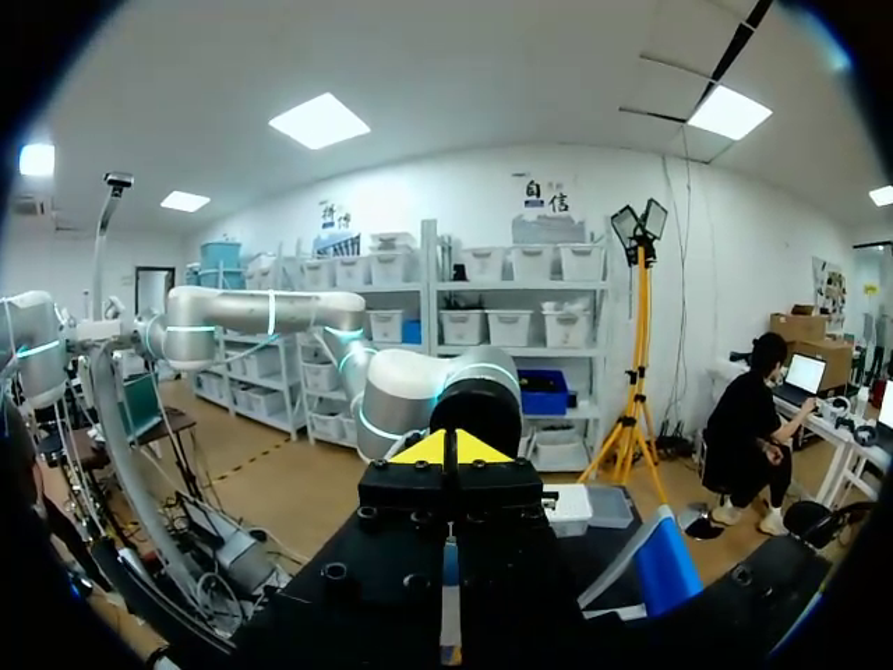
Query: So how far away from us is the white box near (509, 324) in this picture? Tell me briefly.
Result: Looks like 1.81 m.
Query: How broad is the white box near (509, 324)? Tell me briefly.
Result: Looks like 0.25 m.
